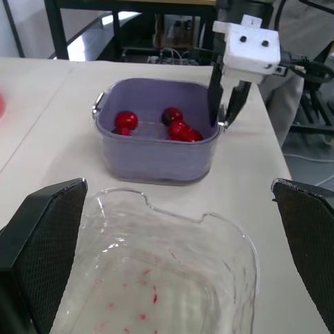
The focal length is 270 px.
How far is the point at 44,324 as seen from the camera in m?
0.065

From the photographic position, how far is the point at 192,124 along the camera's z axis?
419mm

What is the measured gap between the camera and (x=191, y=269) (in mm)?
261

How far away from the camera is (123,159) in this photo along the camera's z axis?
320 mm

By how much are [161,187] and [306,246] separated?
0.856ft

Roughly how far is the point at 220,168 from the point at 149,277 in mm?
179

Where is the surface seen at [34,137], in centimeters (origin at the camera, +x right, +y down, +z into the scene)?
(-20.2, -4.5, 40.8)

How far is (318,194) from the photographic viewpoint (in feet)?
0.252

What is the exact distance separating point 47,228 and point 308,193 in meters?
0.072

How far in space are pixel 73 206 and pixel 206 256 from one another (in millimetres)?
211

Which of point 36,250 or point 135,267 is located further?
point 135,267

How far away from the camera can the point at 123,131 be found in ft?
1.232

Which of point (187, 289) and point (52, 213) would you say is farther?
point (187, 289)

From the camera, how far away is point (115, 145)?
0.308 meters

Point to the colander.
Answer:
(156, 94)

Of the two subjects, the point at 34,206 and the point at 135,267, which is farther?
the point at 135,267

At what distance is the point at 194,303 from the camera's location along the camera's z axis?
23.8cm

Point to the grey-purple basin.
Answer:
(154,158)

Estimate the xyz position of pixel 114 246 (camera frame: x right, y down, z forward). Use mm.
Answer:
(-53, 80, 275)
